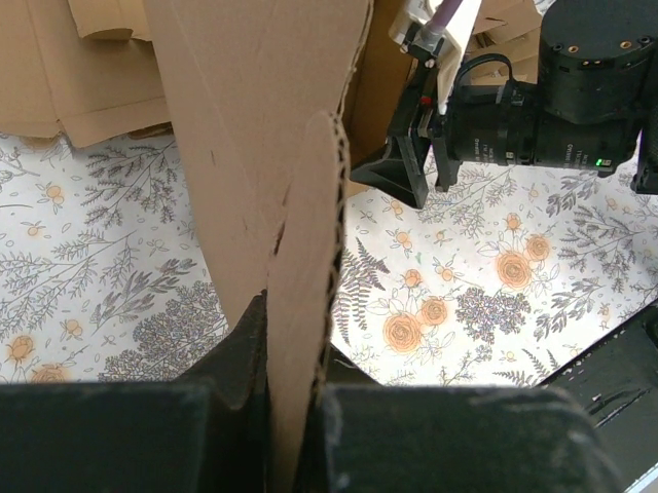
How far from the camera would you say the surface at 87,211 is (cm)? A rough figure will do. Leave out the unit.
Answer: 40
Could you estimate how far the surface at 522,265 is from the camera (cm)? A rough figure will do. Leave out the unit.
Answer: 50
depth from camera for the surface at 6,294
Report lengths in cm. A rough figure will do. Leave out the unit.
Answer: 37
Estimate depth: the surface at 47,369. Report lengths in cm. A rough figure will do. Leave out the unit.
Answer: 36
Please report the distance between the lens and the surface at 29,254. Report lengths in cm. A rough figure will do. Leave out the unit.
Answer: 38
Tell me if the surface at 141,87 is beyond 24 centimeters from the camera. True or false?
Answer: True.
